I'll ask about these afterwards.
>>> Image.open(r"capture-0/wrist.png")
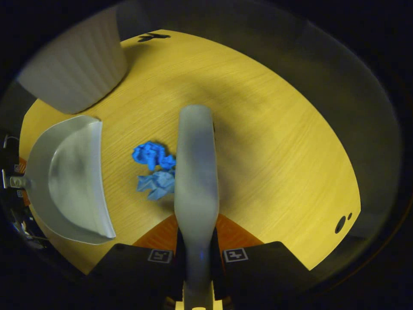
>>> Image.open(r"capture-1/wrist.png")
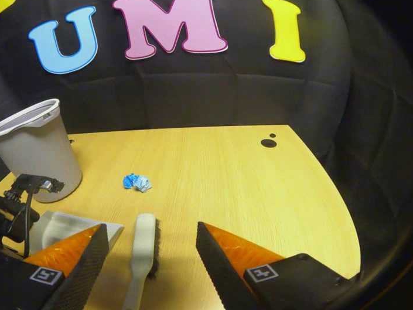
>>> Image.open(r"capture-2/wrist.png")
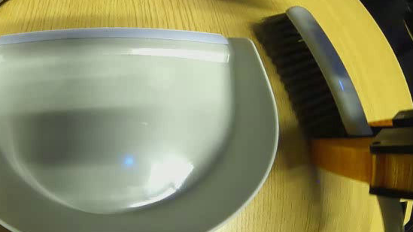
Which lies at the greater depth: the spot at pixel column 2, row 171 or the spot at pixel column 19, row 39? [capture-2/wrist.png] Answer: Out of the spot at pixel column 2, row 171 and the spot at pixel column 19, row 39, the one further from the camera is the spot at pixel column 19, row 39.
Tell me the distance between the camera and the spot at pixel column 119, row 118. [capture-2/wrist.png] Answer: The camera's distance to the spot at pixel column 119, row 118 comes out to 14.4 centimeters.
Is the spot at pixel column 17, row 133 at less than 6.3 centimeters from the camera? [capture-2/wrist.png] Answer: Nope
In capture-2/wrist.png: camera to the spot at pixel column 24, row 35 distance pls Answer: From the look of it, the spot at pixel column 24, row 35 is 12.1 centimeters from the camera.
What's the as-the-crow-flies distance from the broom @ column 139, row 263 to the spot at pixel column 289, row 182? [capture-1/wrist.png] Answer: A straight line from the broom @ column 139, row 263 to the spot at pixel column 289, row 182 would be 39.1 centimeters long.
